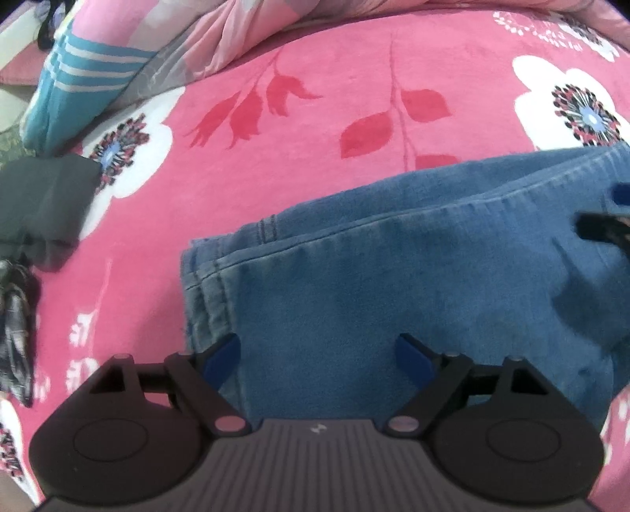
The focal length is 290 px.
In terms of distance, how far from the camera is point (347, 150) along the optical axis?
23.3 centimetres

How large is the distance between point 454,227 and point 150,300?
237 millimetres

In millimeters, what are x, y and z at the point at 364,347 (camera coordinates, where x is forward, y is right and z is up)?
(159, 25, -42)

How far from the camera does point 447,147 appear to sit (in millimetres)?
218

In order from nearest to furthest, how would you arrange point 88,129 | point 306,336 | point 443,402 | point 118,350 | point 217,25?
1. point 443,402
2. point 306,336
3. point 118,350
4. point 217,25
5. point 88,129

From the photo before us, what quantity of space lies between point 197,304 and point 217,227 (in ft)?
0.263

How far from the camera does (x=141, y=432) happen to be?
0.051m

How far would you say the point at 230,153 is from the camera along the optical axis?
256 mm

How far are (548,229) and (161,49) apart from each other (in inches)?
18.13

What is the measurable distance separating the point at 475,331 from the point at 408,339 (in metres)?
0.055

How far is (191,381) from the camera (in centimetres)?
7.8

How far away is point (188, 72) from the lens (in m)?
0.298

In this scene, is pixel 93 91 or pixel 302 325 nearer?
pixel 302 325

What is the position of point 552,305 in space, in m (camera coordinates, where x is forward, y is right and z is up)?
(0.146, 0.150, -0.022)

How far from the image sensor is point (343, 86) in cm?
25.8

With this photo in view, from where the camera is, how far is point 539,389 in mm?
67

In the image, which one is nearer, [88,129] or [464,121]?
[464,121]
